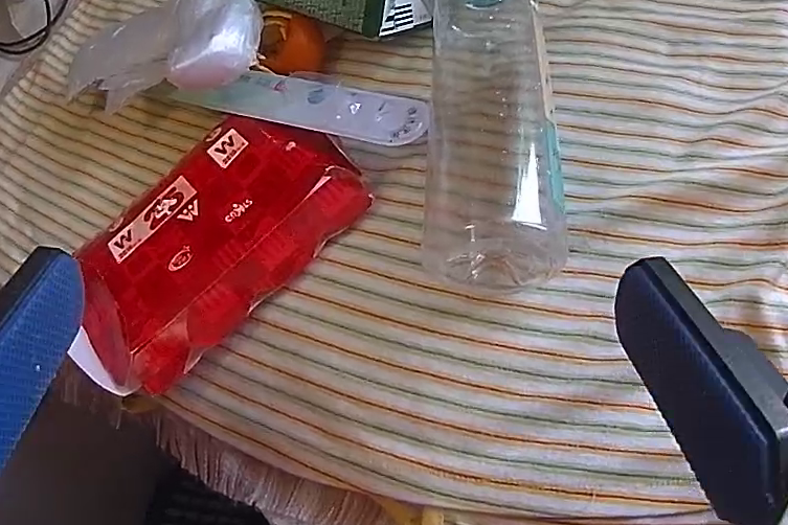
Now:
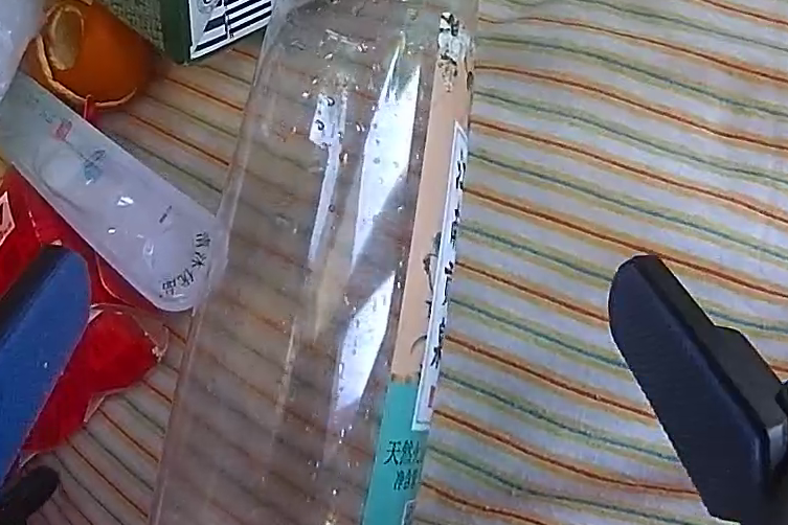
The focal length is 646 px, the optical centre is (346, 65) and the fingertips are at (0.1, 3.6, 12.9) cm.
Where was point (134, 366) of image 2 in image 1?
[355, 209]
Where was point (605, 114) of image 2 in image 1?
[608, 52]
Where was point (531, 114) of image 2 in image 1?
[569, 56]
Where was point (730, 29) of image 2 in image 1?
[666, 11]
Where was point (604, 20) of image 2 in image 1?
[599, 13]
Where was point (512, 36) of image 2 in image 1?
[553, 25]
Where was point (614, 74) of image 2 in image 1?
[610, 35]
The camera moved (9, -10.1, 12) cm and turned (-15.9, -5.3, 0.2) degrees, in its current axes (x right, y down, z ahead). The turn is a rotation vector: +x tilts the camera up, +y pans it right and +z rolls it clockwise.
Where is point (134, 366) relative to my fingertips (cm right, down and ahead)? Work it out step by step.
In image 1: (355, 209)
Lens distortion: too large to triangulate
Depth by eye ≈ 16.2 cm
Right of the camera ≈ -6.0 cm
Down from the camera ≈ 8.5 cm
From the fingertips = (right, down, depth) − fingertips = (-6.0, 8.5, 16.2) − (0.1, 3.6, 12.9) = (-6.1, 4.9, 3.3) cm
Between the fingers? no
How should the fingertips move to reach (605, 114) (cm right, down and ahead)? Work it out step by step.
In image 1: (608, 52)
Lens distortion: small
Corrected for the turn = (608, 52) rotated by (15.9, 5.3, -0.2) degrees = (695, -139)
Parallax in y = -139 − 114 = -253 px
Pixels from centre = -139 − 65 = -204 px
Depth = (focal length × move down − pixels from centre × move ahead) ÷ parallax = (646 × (-10.1) − (-204) × 12) ÷ (-253) = (-6524.6 − (-2448)) ÷ (-253) = -4076.6 ÷ (-253) = 16.1 cm
Right of the camera ≈ 6.9 cm
Down from the camera ≈ 1.3 cm
From the fingertips = (right, down, depth) − fingertips = (6.9, 1.3, 16.1) − (0.1, 3.6, 12.9) = (6.8, -2.3, 3.2) cm
Between the fingers? no
